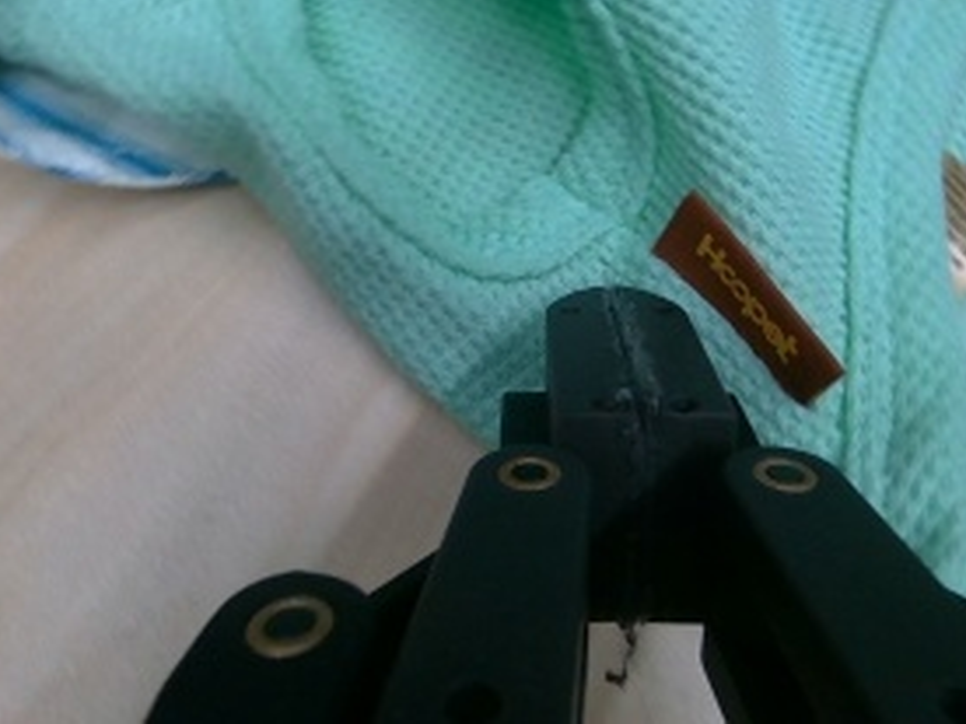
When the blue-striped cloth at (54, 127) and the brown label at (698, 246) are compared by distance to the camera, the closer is the brown label.
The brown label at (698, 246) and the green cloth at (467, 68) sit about 4.1 cm from each other.
